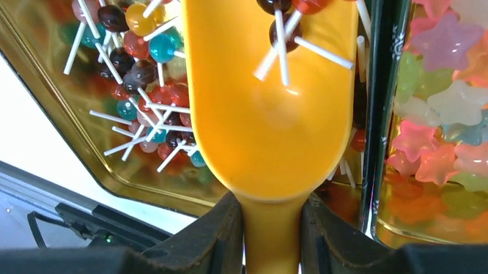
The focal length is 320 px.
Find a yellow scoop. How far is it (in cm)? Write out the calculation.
Position in the image: (272, 128)
Edge pixels: (202, 154), (347, 138)
Apparent size = sqrt((347 - 202)^2 + (154 - 138)^2) = 146 px
Real size: about 5.6 cm
Distance from the camera = focal length * real size / apparent size = 320 * 5.6 / 146 = 12.3 cm
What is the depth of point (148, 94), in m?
0.186
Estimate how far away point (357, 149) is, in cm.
15.6
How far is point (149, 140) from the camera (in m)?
0.205
